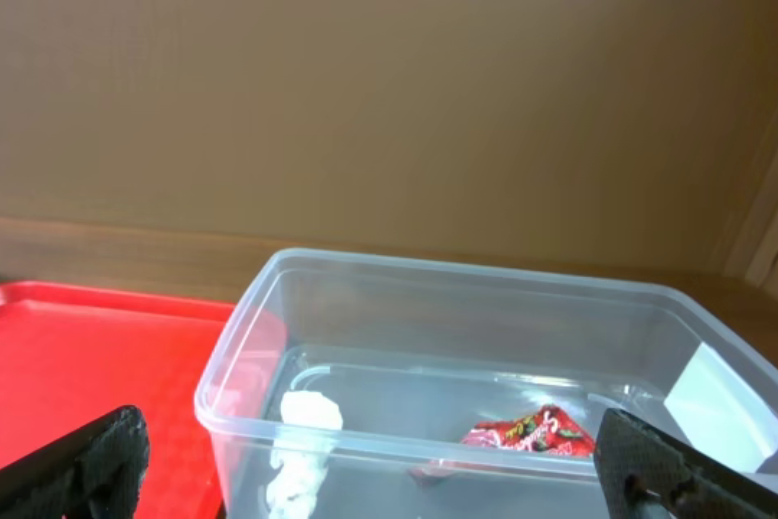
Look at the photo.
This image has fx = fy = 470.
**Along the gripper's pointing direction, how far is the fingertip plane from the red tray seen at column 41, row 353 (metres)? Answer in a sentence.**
The along-axis distance from the fingertips to the red tray seen at column 41, row 353 works out to 0.235 metres.

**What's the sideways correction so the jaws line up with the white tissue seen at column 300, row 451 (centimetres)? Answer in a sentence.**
The lateral shift required before the jaws line up with the white tissue seen at column 300, row 451 is 3.1 centimetres to the left.

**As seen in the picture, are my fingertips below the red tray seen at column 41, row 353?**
Yes.

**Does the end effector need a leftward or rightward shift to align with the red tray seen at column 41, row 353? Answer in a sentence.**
Compared with the jaws, the red tray seen at column 41, row 353 is off to the left.

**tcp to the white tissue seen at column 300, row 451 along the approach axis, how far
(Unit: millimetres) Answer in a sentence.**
The fingertips would come level with the white tissue seen at column 300, row 451 after a forward move of 76 millimetres.

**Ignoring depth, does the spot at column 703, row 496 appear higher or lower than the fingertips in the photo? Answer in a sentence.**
The spot at column 703, row 496 is lower in the photo.

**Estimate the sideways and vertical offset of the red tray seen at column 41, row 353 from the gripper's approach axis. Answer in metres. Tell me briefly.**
Shift 0.270 metres to the left and 0.155 metres down.

